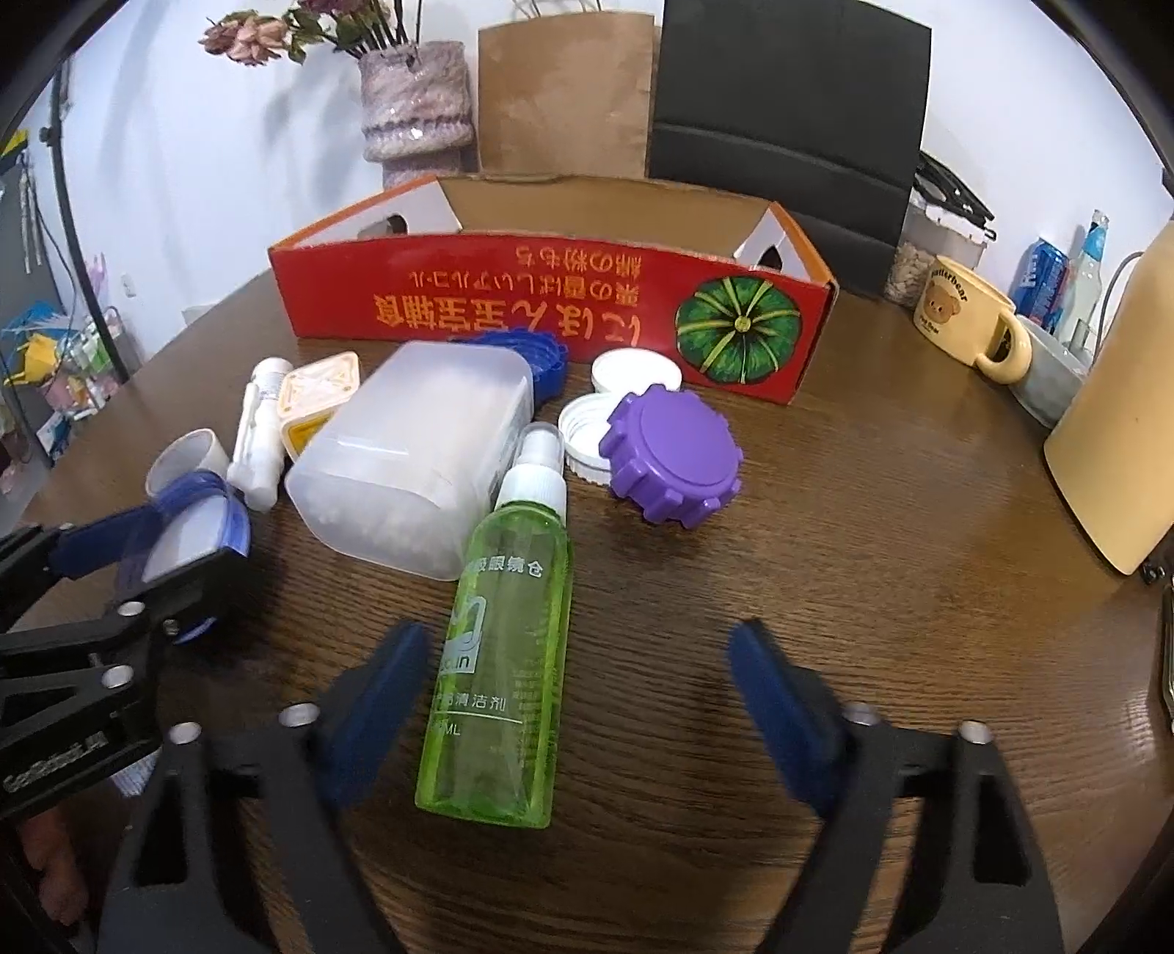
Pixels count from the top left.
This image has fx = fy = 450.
gripper aperture needed for the green spray bottle, in inches? Reply in plain English.

The width of the green spray bottle is 1.1 inches.

